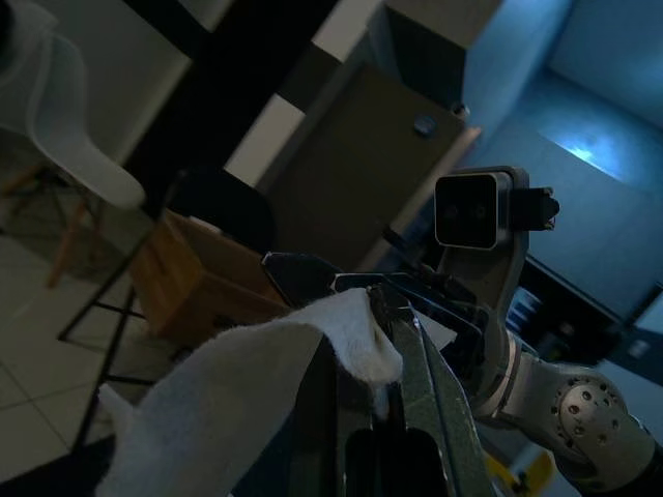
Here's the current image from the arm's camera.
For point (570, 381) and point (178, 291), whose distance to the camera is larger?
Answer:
Point (178, 291)
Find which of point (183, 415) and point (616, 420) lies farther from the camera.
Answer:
Point (616, 420)
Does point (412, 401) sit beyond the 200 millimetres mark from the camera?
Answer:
No
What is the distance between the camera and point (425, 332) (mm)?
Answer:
85 millimetres
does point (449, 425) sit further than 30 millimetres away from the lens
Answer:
Yes
